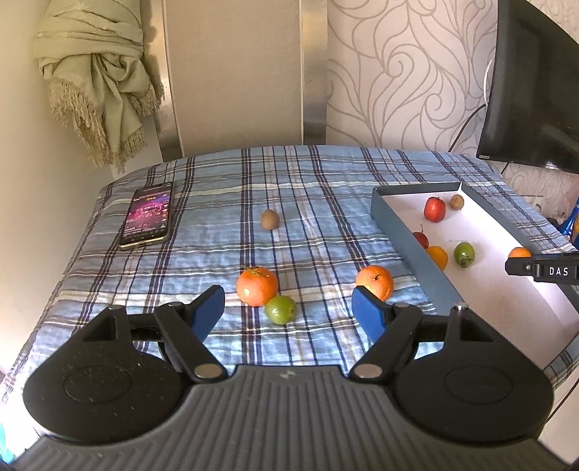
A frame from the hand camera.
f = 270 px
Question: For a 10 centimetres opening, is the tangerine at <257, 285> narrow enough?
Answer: Yes

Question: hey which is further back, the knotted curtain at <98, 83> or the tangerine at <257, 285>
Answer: The knotted curtain is further away.

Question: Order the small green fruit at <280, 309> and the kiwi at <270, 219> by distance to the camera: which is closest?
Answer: Pretty sure it's the small green fruit.

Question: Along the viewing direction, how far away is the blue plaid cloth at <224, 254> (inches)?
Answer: Somewhere near 12.2 inches.

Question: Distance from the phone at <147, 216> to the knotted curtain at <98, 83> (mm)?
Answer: About 281 millimetres, straight-line.

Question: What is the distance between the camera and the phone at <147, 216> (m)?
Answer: 0.365 metres or so.

